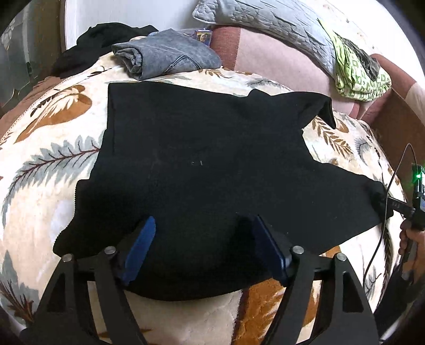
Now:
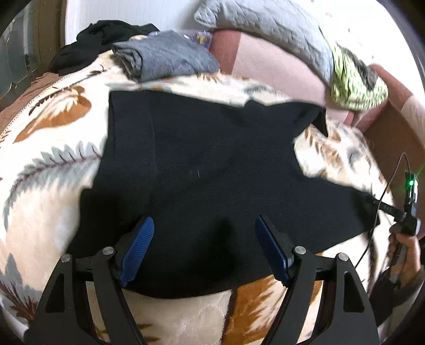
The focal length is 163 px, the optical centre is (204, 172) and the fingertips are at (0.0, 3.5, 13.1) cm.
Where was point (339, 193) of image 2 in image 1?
[351, 183]
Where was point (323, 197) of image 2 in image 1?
[337, 186]
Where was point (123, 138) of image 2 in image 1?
[124, 131]
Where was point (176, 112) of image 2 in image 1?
[178, 102]
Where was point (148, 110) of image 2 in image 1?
[149, 102]
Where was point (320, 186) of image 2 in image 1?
[331, 176]
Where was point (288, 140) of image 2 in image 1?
[295, 130]
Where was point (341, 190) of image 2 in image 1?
[353, 180]
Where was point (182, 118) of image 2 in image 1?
[184, 108]
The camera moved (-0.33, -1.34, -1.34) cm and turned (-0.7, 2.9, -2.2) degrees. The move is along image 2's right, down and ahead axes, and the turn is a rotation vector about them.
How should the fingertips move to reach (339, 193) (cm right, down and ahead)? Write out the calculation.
Match in image 1: (351, 183)
Lens distortion: too large to triangulate
Depth ≈ 20.9 cm
Right of the camera ≈ 23.5 cm
Down from the camera ≈ 3.5 cm
From the fingertips = (right, down, depth) − fingertips = (23.5, 3.5, 20.9) − (0.0, 3.5, 13.1) = (23.5, 0.0, 7.8) cm
Would the fingertips close on that exact spot? no
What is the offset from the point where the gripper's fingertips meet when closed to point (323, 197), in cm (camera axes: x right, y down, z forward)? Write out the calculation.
Match in image 1: (337, 186)
Lens distortion: too large to triangulate
Depth ≈ 19.5 cm
Right of the camera ≈ 18.0 cm
Down from the camera ≈ 3.7 cm
From the fingertips = (right, down, depth) − fingertips = (18.0, 3.7, 19.5) − (0.0, 3.5, 13.1) = (18.0, 0.2, 6.4) cm
Would the fingertips close on that exact spot? no
